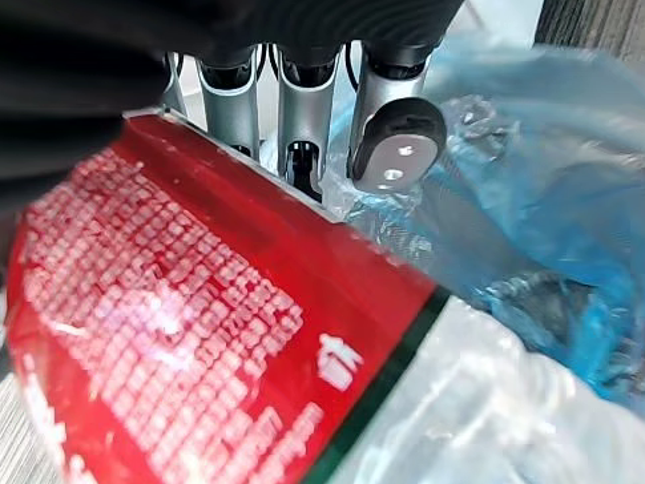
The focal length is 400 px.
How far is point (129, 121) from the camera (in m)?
0.093
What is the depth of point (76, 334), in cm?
7.2
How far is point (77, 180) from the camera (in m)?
0.083
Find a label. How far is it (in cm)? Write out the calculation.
Position in the image: (178, 306)
Edge pixels: (18, 232), (348, 449)
Apparent size = sqrt((348 - 18)**2 + (449 - 232)**2) = 395 px
True size ~ 7.1 cm
Distance = focal length * true size / apparent size = 400 * 7.1 / 395 = 7.2 cm
